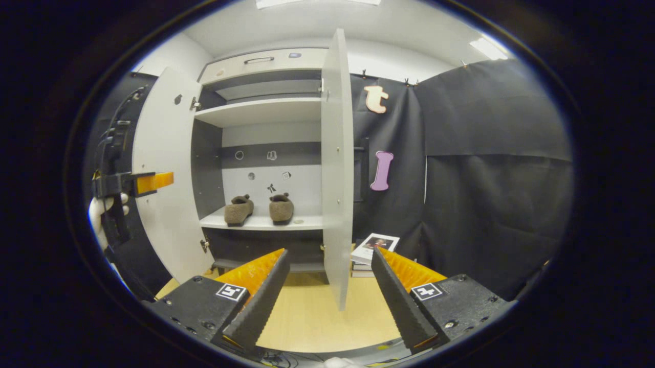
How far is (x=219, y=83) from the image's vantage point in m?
0.411

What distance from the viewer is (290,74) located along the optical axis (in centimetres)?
47.0

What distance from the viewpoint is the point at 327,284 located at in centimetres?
55.5

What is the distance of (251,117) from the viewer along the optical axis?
57.3cm

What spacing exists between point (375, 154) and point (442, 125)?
55.2cm

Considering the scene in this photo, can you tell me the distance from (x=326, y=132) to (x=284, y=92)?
1.648 ft

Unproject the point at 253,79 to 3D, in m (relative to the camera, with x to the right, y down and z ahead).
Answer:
(-0.300, -0.492, 0.460)

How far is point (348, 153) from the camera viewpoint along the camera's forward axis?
0.240 metres

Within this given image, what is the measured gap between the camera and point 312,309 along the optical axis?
16.31 inches

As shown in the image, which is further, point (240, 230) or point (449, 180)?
point (449, 180)

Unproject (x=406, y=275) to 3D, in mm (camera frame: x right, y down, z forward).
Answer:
(55, 70, 90)

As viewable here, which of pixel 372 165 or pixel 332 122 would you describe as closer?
pixel 332 122

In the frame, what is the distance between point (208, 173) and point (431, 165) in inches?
53.02

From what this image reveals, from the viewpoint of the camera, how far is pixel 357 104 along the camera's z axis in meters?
1.009

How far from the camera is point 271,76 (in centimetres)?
47.0

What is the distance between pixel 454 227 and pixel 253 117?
1.325 meters

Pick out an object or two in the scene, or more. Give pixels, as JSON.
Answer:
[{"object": "wooden floor", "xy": [312, 312]}]
